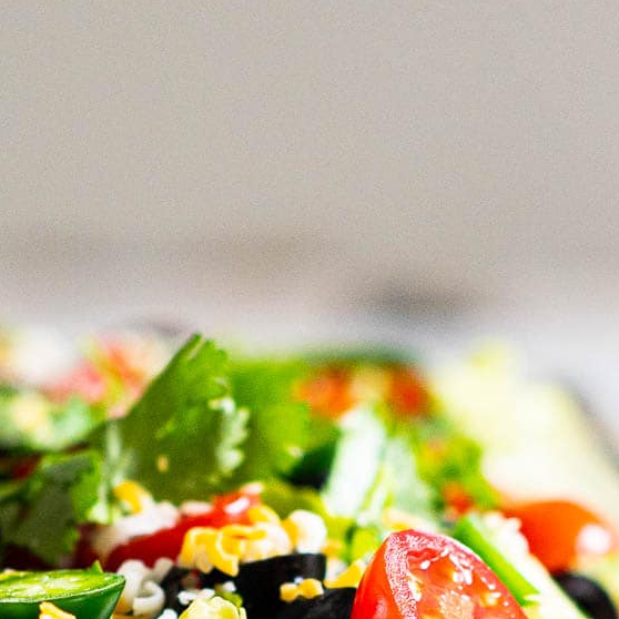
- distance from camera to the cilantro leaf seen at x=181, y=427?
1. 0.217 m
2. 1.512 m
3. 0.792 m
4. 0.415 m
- 4.
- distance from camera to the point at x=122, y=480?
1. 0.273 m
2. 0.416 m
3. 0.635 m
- 2.
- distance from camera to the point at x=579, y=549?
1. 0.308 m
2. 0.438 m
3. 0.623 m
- 2.
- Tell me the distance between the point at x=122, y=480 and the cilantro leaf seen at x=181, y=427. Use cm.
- 1.1 cm
